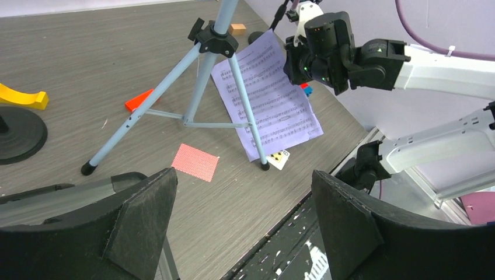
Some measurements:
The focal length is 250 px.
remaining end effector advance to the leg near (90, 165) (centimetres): 16
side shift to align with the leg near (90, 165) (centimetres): left by 27
